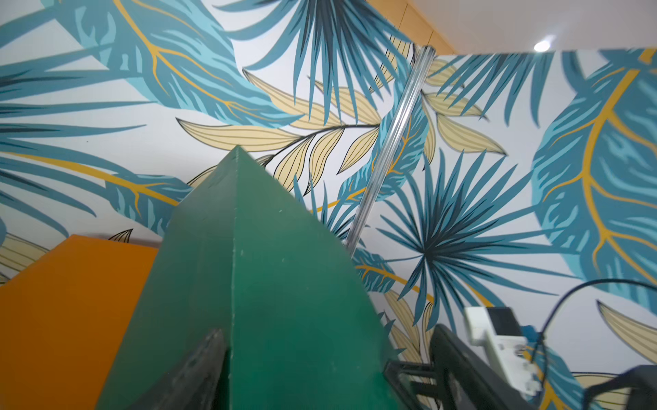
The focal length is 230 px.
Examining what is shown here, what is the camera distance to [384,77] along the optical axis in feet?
2.128

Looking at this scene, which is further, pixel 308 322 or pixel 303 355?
pixel 308 322

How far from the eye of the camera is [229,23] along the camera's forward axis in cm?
43.2

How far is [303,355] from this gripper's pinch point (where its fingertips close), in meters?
0.057

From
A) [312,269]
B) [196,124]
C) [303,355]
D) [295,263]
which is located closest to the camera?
[303,355]

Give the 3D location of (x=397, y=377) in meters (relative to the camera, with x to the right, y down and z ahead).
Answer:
(0.067, 0.156, 0.222)

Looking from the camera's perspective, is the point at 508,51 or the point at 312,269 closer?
the point at 312,269

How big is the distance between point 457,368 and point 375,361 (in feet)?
0.617

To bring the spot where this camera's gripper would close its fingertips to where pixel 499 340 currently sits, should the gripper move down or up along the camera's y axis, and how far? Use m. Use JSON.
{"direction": "down", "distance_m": 0.075}

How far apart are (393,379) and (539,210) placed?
44.0 cm

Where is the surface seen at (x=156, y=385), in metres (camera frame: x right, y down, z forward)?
(-0.048, 0.048, 0.065)

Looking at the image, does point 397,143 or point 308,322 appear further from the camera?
point 397,143

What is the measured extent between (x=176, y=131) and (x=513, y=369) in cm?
60.0

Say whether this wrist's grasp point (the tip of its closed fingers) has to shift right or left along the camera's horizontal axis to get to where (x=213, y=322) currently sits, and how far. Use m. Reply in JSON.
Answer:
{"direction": "left", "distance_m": 0.055}

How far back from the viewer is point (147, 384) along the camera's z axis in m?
0.112

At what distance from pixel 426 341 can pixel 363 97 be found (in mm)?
642

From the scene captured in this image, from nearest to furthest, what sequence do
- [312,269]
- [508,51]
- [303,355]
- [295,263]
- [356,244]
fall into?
[303,355], [295,263], [312,269], [508,51], [356,244]

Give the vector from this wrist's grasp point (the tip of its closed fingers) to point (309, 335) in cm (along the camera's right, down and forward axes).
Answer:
(-1.2, 3.2, 6.0)

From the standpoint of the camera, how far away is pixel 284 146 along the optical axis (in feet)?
1.924

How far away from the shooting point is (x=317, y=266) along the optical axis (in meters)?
0.235

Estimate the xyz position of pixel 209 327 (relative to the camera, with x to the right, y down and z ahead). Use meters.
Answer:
(-0.057, 0.056, 0.110)

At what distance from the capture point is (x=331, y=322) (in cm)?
19.4

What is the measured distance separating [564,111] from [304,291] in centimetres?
56.9

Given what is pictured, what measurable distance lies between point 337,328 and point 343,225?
61.8 centimetres

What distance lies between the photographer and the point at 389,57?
0.630 metres

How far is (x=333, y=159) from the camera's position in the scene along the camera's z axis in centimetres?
67.7

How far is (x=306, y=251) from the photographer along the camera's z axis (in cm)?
23.3
